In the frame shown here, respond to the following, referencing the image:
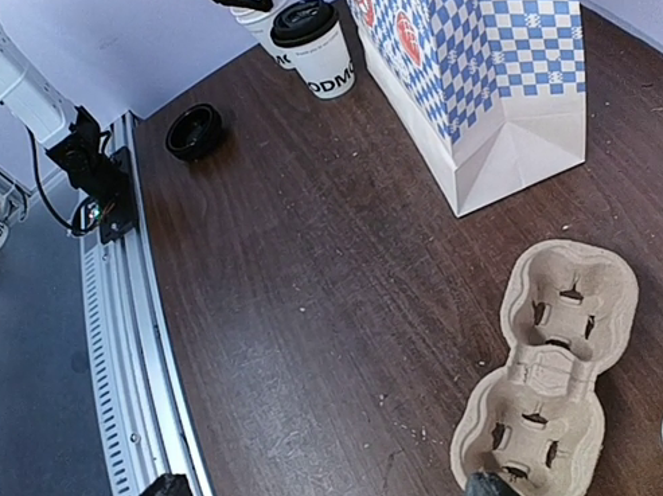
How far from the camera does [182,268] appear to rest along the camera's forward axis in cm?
53.6

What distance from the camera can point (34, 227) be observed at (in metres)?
0.73

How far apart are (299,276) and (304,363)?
9.4cm

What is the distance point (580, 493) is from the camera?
247 millimetres

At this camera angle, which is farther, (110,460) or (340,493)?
(110,460)

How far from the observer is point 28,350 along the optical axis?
570 millimetres

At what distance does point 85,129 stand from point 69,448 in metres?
0.42

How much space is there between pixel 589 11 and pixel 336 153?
425 mm

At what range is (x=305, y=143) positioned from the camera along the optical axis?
1.853 ft

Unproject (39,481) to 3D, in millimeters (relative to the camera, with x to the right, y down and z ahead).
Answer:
(-374, 299, 448)

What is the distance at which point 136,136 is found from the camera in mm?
737

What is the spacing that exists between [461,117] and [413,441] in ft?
0.87

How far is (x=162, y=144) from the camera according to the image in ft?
2.26

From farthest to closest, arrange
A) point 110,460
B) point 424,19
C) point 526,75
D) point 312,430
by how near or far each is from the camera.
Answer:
point 110,460, point 312,430, point 526,75, point 424,19

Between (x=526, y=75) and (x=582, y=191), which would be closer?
(x=526, y=75)

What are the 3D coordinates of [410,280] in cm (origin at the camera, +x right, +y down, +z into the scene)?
(7.4, 3.0, 42.3)

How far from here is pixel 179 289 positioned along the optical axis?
0.52m

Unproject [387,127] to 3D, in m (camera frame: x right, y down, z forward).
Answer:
(0.068, -0.144, 0.530)

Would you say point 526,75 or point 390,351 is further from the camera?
point 390,351

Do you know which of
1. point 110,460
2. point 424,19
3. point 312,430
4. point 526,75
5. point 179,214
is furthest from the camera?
point 179,214

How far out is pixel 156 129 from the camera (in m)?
0.72

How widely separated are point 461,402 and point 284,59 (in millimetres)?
486

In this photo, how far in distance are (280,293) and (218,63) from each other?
552 millimetres
